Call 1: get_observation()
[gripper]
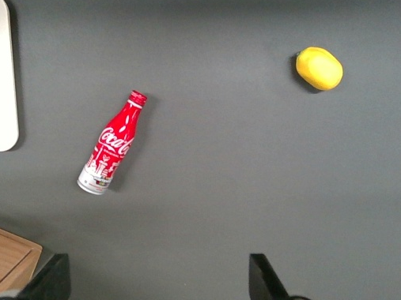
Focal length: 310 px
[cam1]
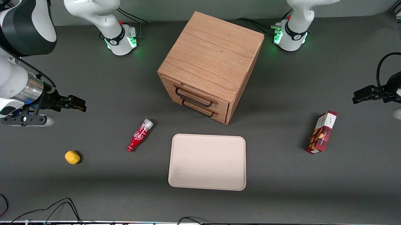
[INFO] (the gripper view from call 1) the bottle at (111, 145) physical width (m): 0.05
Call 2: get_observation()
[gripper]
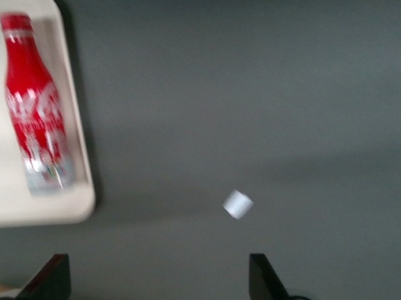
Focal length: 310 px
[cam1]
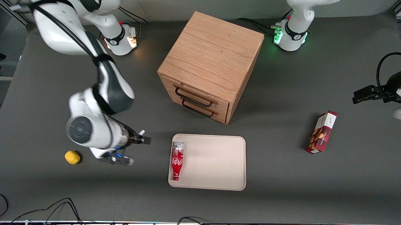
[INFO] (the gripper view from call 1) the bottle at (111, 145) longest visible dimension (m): 0.19
